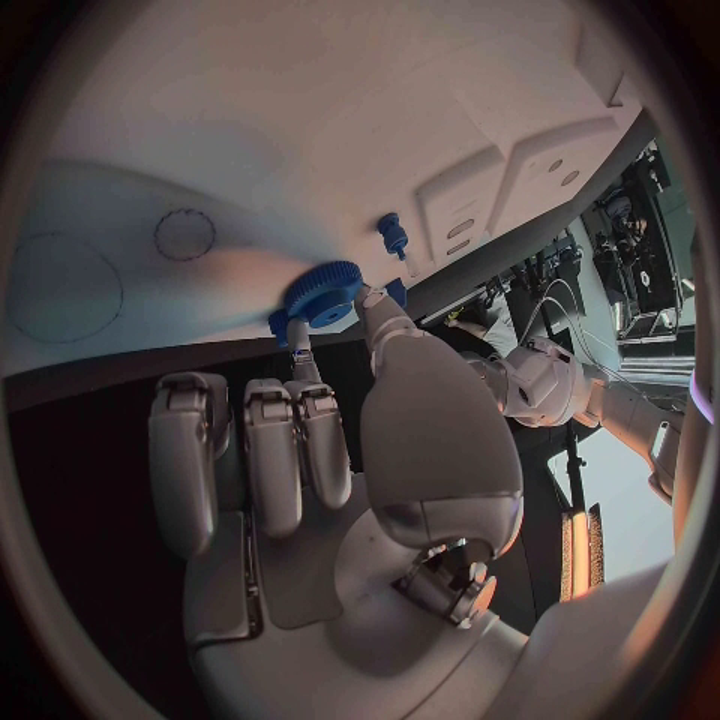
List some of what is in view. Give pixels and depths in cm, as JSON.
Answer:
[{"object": "gear", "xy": [318, 293], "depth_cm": 12.8}]

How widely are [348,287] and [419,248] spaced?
0.07m

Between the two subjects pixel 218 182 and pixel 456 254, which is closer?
pixel 218 182

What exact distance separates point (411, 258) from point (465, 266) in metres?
0.17

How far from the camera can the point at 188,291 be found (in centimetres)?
7.7

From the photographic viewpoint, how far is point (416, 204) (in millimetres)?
100

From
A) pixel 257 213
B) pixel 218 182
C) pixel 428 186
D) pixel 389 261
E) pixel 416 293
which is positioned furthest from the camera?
pixel 416 293

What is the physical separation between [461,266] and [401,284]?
128 mm

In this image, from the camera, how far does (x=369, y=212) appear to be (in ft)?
0.31

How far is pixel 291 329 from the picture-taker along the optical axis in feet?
0.47

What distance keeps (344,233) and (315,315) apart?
5.1 cm

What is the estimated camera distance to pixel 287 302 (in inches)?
5.25

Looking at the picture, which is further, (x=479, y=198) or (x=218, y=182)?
(x=479, y=198)

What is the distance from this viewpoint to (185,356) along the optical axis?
145 mm

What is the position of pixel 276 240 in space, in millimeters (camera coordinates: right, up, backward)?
(-36, 44, -83)

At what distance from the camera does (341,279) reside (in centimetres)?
12.4

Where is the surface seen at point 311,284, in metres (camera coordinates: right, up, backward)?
(-0.027, 0.037, -0.119)

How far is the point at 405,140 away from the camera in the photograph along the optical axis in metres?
0.06
